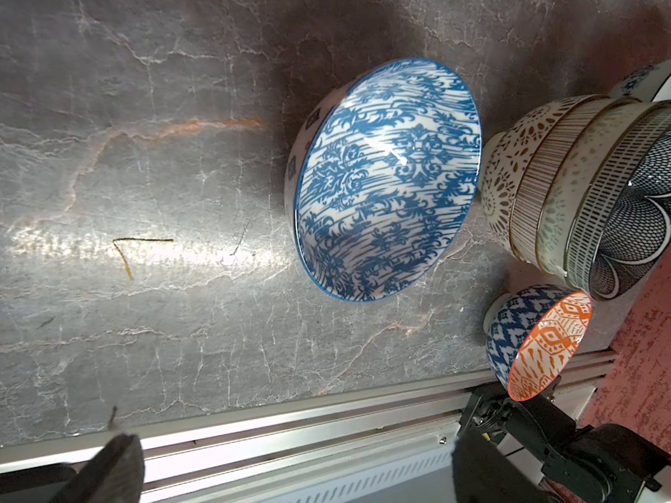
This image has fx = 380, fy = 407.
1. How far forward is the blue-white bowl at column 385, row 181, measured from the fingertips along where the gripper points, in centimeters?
16.6 centimeters
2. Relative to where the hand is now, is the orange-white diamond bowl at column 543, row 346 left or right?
right
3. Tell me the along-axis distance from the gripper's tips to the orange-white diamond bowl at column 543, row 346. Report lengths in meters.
0.253 meters
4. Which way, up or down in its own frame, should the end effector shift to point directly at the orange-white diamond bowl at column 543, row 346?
down
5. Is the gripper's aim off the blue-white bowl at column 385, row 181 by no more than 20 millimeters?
nope
